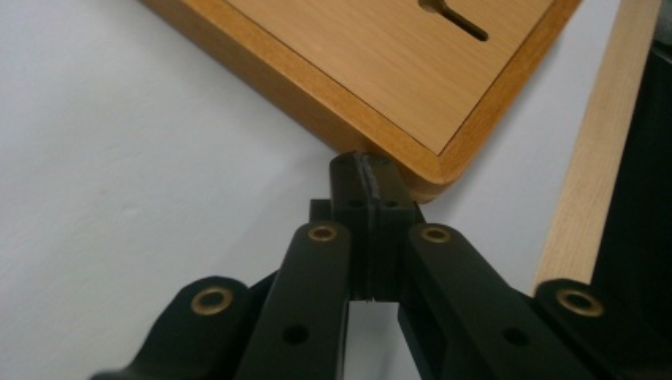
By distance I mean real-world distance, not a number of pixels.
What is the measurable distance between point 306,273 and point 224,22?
9.5 centimetres

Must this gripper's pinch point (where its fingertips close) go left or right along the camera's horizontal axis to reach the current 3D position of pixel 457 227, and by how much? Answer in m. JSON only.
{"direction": "right", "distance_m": 0.036}

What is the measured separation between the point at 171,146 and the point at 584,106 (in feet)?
0.542

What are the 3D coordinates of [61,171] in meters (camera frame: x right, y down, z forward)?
(-0.084, -0.006, 0.104)

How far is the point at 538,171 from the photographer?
13.0 centimetres

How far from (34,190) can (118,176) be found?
0.90 inches

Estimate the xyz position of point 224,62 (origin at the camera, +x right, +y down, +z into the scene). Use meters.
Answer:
(-0.041, -0.047, 0.125)

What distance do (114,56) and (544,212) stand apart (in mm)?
164

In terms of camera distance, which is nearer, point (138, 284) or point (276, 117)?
point (138, 284)

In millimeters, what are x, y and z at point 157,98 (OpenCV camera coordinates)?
(-62, -32, 118)

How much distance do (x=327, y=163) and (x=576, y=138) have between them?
10.6cm

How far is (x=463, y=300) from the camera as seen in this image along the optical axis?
0.057 meters

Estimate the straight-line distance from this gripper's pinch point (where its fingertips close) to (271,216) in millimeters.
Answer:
28

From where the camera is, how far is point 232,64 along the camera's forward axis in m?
0.123

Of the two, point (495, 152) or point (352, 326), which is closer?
point (352, 326)

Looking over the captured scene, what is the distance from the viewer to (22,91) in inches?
4.42

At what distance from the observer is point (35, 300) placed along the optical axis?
3.60 inches

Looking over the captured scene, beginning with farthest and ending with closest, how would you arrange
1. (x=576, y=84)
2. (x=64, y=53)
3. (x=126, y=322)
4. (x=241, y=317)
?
1. (x=576, y=84)
2. (x=64, y=53)
3. (x=126, y=322)
4. (x=241, y=317)

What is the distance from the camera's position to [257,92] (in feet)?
0.409

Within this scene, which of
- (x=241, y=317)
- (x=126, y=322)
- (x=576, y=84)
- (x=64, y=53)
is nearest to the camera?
(x=241, y=317)

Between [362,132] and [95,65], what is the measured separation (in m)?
0.097

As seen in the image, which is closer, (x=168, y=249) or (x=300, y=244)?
(x=300, y=244)

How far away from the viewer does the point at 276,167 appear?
4.53 inches

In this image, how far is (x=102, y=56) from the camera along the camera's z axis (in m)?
0.121

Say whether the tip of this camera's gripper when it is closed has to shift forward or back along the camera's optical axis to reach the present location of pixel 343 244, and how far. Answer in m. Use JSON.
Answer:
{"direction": "back", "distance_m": 0.036}

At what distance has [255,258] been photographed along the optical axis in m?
0.103

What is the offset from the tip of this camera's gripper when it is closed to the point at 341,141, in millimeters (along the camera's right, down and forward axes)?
(-3, -10, -2)
